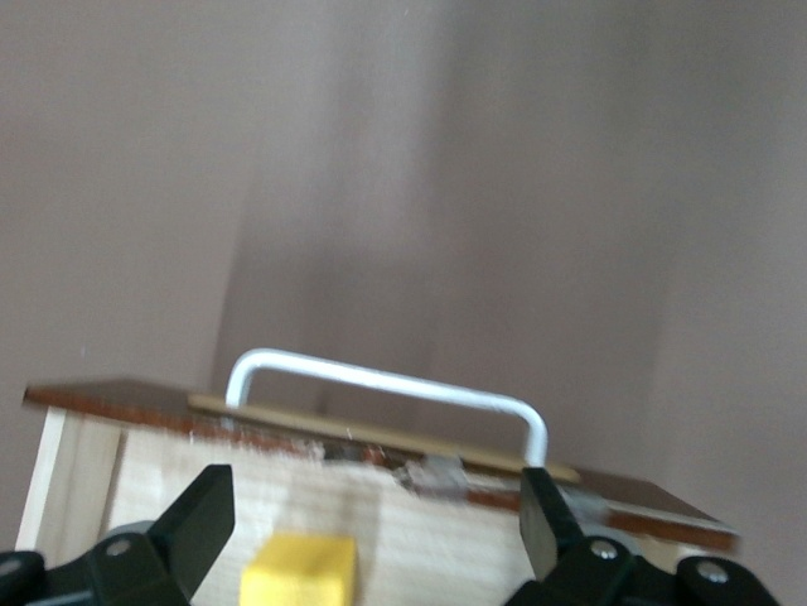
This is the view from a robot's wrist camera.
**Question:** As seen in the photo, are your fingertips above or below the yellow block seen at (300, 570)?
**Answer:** above

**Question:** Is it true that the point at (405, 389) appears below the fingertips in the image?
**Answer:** no

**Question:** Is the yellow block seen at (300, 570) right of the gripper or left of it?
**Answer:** left

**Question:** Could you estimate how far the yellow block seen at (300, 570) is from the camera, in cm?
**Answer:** 26.2

